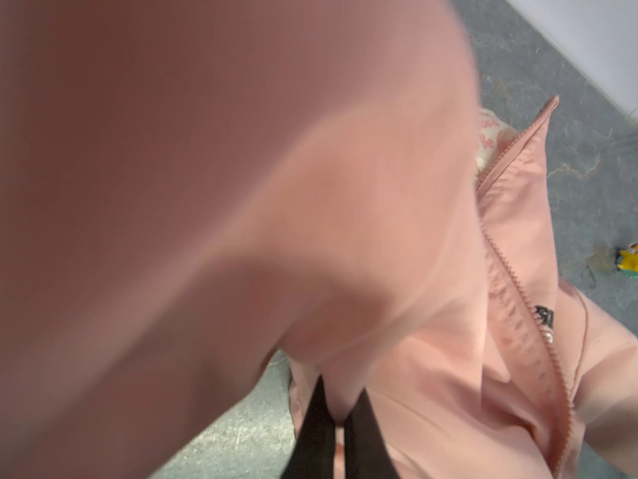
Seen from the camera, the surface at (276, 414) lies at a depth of 203 mm.
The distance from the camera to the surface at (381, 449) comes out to 61 mm.
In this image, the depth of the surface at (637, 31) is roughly 359 mm.
